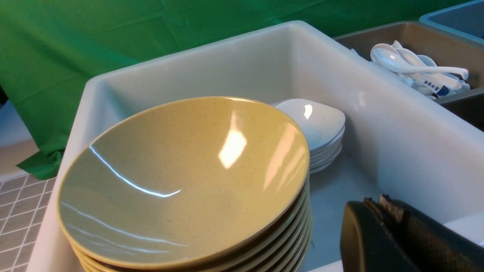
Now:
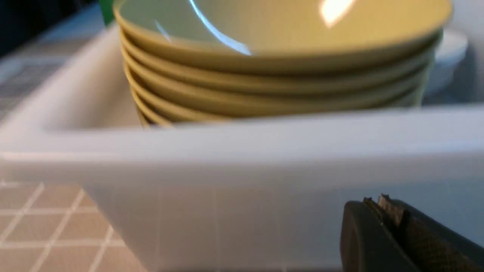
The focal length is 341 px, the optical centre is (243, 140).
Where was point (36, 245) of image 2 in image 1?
out of view
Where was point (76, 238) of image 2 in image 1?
out of view
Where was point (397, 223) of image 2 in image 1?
on the gripper
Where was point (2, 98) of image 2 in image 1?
out of view
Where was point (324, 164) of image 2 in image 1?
out of view
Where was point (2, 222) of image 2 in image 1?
out of view
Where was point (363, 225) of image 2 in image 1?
on the gripper
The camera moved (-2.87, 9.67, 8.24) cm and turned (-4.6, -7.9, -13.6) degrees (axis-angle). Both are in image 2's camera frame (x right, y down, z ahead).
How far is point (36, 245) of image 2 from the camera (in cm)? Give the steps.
Same point in image 1: out of view, so can't triangulate
Depth ~ 27.4 cm
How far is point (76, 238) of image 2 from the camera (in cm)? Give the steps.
Same point in image 1: out of view, so can't triangulate
Depth ~ 27.6 cm
